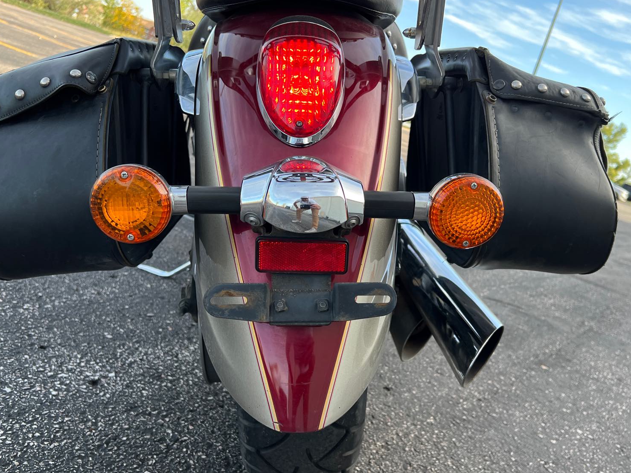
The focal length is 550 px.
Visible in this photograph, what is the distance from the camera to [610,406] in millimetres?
2634

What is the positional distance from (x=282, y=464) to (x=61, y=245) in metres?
0.78

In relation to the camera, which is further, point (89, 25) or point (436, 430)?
point (89, 25)

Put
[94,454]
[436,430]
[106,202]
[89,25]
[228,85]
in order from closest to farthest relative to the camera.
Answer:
[106,202]
[228,85]
[94,454]
[436,430]
[89,25]

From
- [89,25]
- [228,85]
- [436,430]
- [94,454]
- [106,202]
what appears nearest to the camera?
[106,202]

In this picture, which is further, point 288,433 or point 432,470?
point 432,470

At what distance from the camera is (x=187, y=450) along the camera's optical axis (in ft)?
5.69

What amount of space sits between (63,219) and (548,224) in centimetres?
124

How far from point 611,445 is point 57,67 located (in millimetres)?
2456

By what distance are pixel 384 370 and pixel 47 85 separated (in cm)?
174

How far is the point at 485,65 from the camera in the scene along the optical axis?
1.55m

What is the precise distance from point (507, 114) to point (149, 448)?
146cm

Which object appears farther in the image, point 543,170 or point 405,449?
point 405,449

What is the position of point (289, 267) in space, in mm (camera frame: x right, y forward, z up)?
(-56, 1187, -66)

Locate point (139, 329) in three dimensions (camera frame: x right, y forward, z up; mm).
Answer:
(-758, 2412, -403)

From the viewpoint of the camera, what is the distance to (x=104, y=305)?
101 inches

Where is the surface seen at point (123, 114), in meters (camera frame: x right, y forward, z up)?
(-0.51, 1.51, 0.32)

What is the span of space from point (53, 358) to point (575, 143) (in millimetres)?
1926

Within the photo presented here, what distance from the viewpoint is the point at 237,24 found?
145 centimetres

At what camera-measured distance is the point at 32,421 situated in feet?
5.70

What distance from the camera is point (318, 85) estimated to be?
4.10 ft

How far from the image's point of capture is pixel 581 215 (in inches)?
59.2

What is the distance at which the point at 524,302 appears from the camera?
3.97 metres
